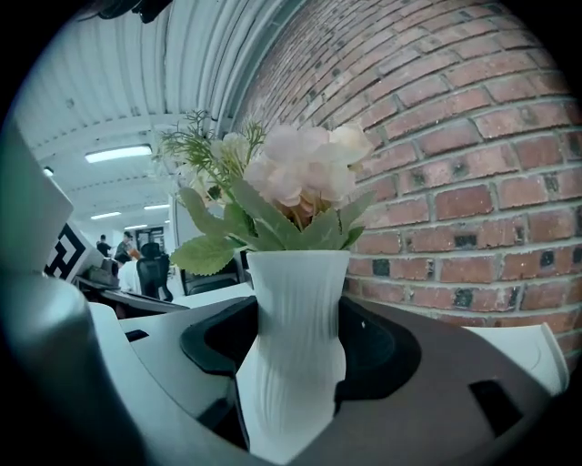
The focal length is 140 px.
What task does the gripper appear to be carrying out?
The gripper appears to be grasping or handling the object positioned between its jaws.

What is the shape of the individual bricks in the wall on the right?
Rectangular

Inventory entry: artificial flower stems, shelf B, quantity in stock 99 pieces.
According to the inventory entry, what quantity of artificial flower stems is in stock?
99 pieces

How far is the white ribbed vase near column 296, row 309 from the point at column 304, row 287? Report lengths in inches. Leave out the unit.
0.6

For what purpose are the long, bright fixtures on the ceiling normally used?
Lighting the room

